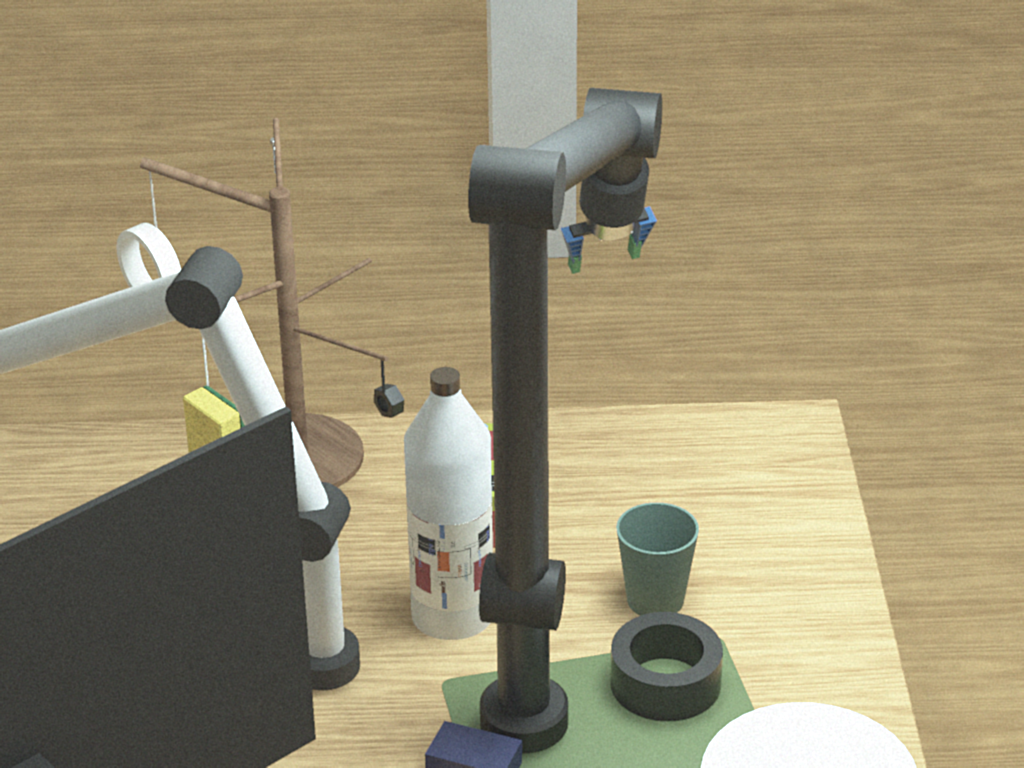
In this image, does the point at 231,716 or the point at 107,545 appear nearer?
the point at 107,545

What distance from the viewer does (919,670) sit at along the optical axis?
362.6cm

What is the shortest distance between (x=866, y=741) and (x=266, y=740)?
1.996 feet

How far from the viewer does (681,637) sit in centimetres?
261.8

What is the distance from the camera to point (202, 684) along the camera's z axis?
2.239 meters

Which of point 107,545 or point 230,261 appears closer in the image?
point 107,545

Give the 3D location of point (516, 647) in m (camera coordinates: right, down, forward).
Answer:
(0.004, 0.257, 2.467)

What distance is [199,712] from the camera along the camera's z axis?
2.252 metres

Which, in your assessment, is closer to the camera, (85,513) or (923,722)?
(85,513)

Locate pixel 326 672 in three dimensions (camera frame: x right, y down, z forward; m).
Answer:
(-0.190, 0.295, 2.590)

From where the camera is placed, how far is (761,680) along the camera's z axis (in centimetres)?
261.5

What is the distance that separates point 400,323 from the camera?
4.365 m

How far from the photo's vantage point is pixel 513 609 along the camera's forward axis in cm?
243.0

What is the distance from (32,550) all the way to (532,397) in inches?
19.53

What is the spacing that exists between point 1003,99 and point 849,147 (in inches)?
14.57

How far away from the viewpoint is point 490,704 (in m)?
2.535

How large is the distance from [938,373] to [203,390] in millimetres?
1846
